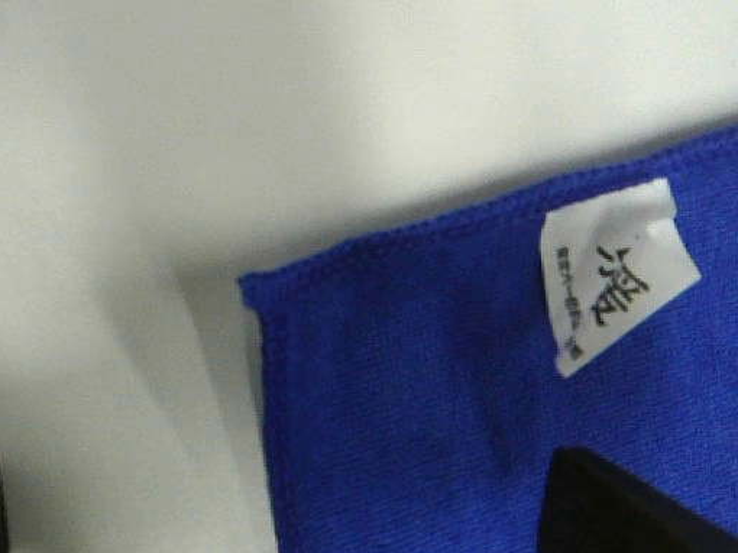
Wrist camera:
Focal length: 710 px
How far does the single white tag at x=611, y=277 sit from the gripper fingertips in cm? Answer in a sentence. The separation between the fingertips and the single white tag at x=611, y=277 measures 6.9 centimeters.
